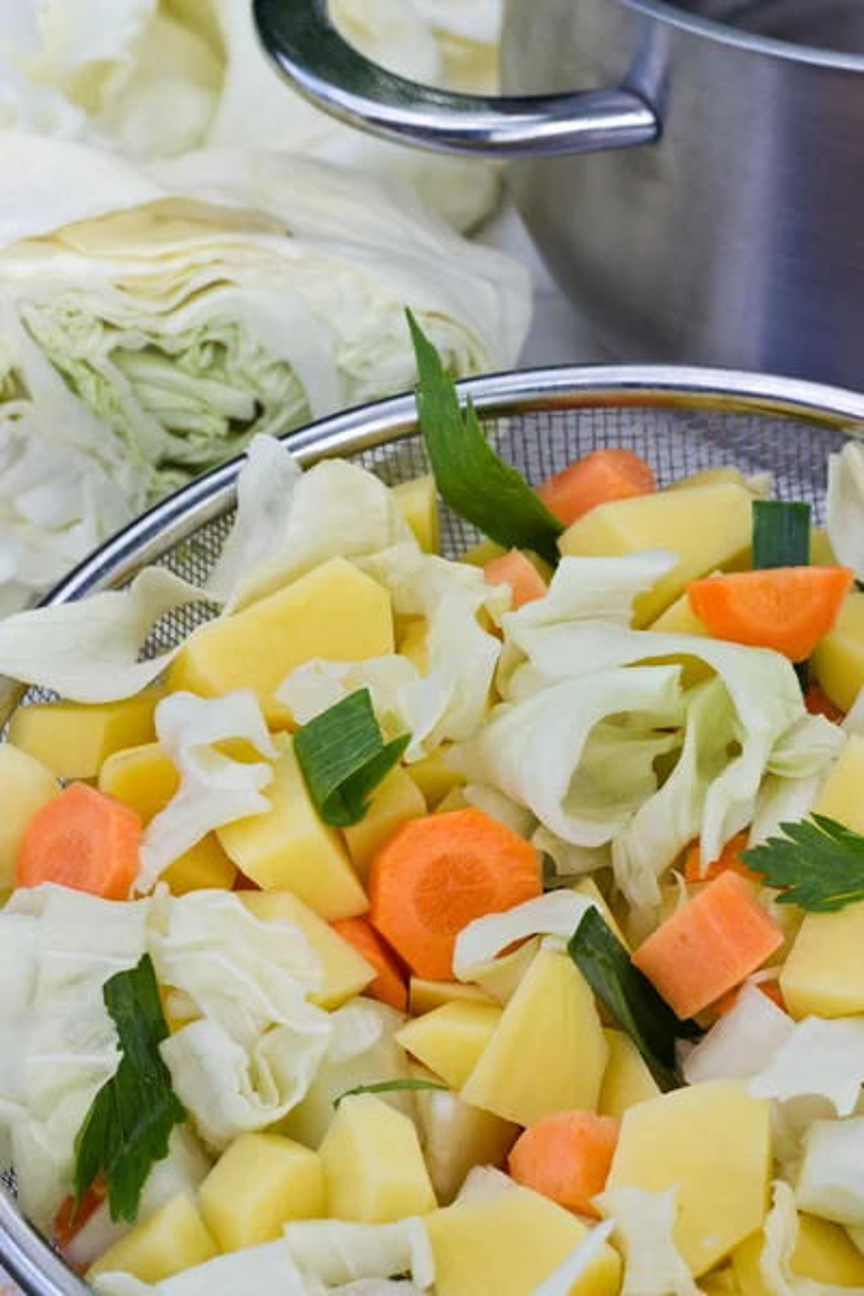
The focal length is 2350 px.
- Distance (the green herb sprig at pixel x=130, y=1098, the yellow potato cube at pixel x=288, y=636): 9.4 cm
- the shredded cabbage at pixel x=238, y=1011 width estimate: 2.9 cm
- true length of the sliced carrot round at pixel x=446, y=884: 3.0 cm
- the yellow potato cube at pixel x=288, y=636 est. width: 2.4 cm
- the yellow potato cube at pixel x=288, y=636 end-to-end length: 4.4 cm
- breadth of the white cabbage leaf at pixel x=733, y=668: 4.3 cm
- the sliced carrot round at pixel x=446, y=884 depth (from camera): 41.9 cm
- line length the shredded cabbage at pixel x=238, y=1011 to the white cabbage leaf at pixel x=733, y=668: 10.9 cm
